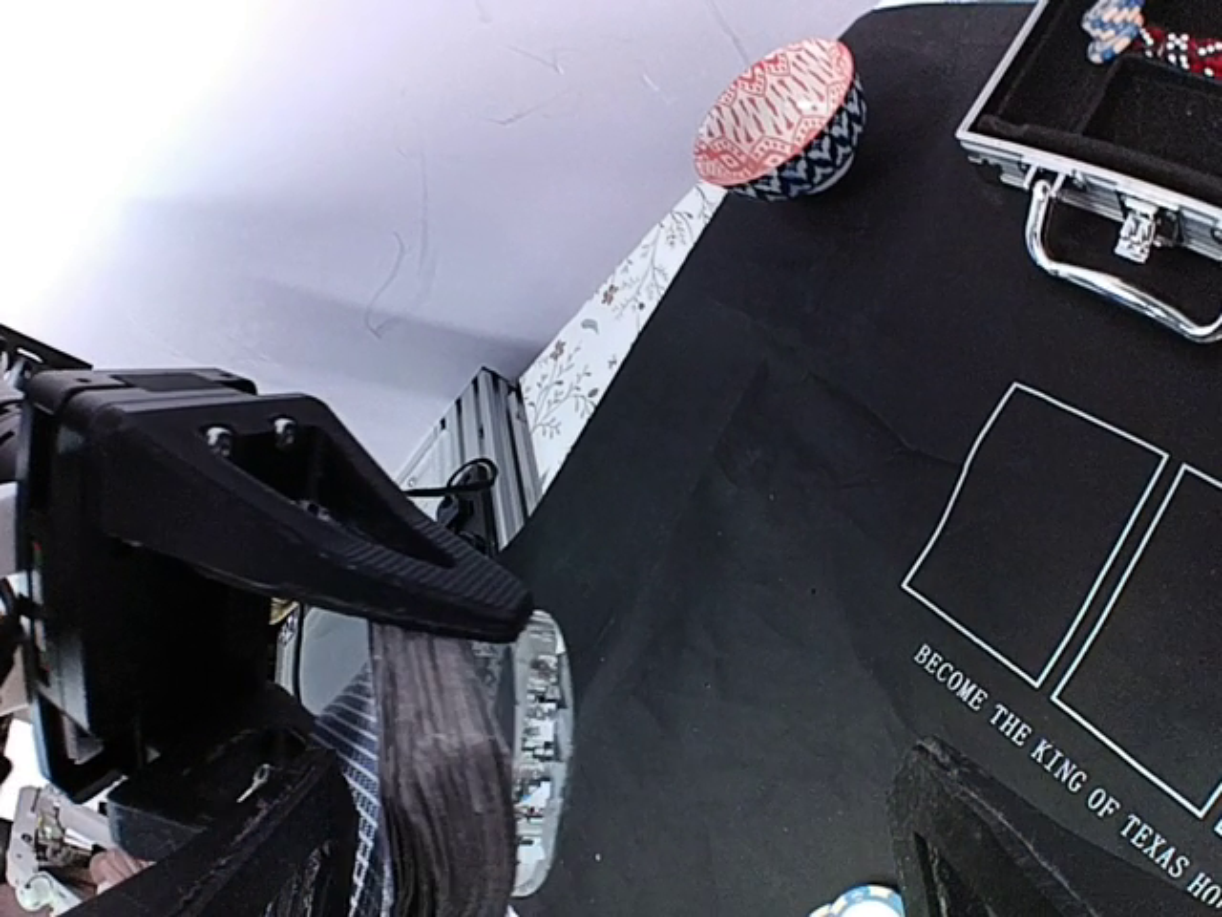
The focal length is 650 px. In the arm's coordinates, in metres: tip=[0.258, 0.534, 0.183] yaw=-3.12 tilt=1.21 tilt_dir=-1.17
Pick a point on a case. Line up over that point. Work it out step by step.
Case: pixel (1045, 104)
Spot straight below the gripper: (957, 784)
Offset right in the picture: about 0.152 m
Offset up in the picture: about 0.251 m
Picture right, in the arm's axes = (cos(yaw), sin(yaw)) = (cos(-3.12), sin(-3.12)) = (-1.000, -0.022)
Picture up, in the arm's axes = (-sin(yaw), cos(yaw)) = (0.022, -1.000)
Move = offset right * picture right + offset up * picture up = 0.152 * (-1.000, -0.022) + 0.251 * (0.022, -1.000) = (-0.146, -0.254) m
New position = tip + move = (0.258, 0.534) + (-0.146, -0.254) = (0.112, 0.280) m
Length of the move = sqrt((-0.146)^2 + (-0.254)^2) = 0.293 m
Lined up already (within 0.02 m)? 0.293 >= 0.02, so no
